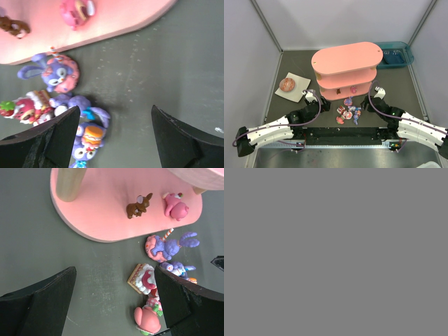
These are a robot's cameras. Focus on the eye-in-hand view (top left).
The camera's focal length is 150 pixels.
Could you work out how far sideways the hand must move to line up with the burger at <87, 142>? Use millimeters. left: 38 millimeters
